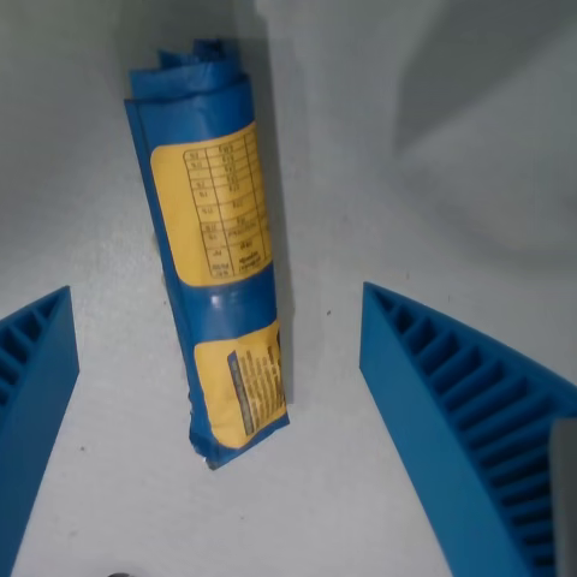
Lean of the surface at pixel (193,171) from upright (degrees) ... 73 deg
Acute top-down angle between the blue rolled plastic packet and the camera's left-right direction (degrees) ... 84 deg
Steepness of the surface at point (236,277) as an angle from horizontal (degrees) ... 10 deg
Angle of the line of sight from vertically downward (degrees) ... 27 deg
